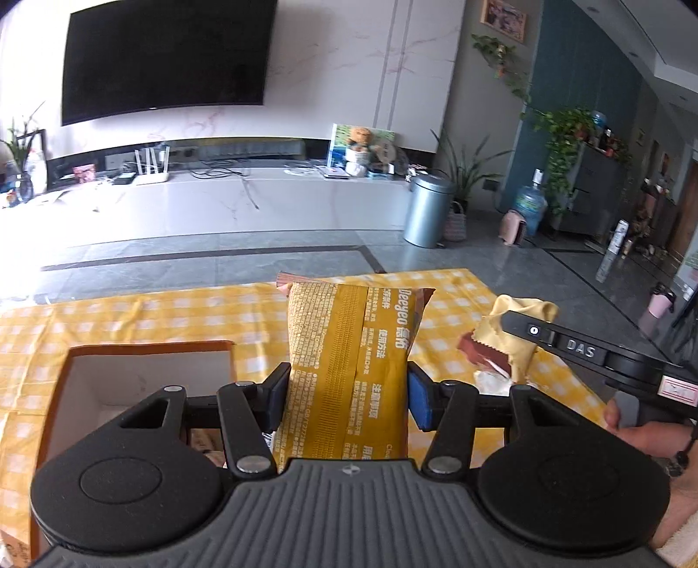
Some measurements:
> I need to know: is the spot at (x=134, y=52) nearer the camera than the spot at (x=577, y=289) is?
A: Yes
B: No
A
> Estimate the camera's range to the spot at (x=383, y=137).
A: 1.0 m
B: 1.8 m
B
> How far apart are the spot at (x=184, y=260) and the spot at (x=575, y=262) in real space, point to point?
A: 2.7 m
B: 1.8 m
A
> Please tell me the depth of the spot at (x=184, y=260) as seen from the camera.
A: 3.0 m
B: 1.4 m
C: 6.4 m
B
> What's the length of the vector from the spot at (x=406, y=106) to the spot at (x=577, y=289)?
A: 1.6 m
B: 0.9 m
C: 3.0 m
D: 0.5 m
A
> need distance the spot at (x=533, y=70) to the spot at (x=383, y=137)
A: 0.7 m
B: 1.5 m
B
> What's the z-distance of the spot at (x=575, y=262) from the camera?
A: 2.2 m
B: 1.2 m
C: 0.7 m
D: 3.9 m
A
